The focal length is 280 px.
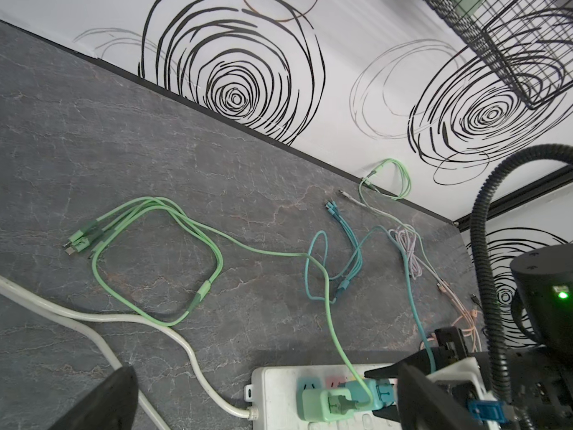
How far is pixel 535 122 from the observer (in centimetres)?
61.3

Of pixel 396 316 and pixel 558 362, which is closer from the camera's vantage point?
pixel 558 362

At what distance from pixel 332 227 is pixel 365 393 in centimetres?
27.9

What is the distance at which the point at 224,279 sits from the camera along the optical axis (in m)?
0.36

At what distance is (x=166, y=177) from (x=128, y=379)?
327 mm

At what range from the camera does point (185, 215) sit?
0.36 m

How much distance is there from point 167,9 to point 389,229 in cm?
55.5

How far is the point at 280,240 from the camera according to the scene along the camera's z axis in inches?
17.37

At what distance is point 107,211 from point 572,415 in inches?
17.59

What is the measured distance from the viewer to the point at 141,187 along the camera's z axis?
34.7cm

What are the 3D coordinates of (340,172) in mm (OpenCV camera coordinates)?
(122, -91, 659)

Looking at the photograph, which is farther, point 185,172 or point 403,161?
point 403,161

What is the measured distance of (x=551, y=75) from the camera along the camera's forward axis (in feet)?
1.74

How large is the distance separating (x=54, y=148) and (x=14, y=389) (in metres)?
0.23

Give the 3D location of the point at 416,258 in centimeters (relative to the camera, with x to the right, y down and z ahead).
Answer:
(28.2, 9.1, 63.4)

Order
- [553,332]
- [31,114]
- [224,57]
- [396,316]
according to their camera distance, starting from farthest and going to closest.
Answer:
[396,316]
[224,57]
[31,114]
[553,332]

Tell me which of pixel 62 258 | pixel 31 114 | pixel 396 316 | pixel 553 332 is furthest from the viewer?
pixel 396 316

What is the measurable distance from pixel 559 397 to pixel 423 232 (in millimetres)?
525

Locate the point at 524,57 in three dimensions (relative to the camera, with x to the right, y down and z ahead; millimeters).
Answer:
(395, -246, 500)

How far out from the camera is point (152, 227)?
33.2cm

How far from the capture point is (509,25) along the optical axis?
45.7 cm

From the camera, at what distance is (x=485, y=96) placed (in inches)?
21.98

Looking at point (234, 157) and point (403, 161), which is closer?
point (234, 157)
